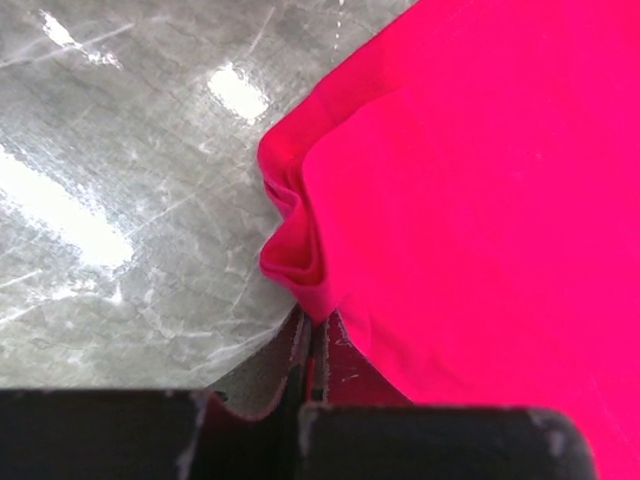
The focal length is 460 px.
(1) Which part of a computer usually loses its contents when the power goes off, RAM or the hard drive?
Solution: The RAM.
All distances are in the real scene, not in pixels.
(2) distance the spot at (412, 131) and the spot at (295, 244)
Solution: 2.8 inches
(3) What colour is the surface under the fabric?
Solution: The surface is grey with lighter streaks.
(4) From the viewpoint of this shot, is the cloth at (517, 173) under 4.9 inches away?
Solution: no
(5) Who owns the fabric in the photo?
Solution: Can't tell from the photo.
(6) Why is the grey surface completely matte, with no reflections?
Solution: It isn't matte; the grey surface is shiny and shows bright reflections of light.
(7) Which object has the greater depth, the spot at (460, 354) or the spot at (295, 244)?
Solution: the spot at (460, 354)
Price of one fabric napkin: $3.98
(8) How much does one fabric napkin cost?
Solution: One fabric napkin costs $3.98.
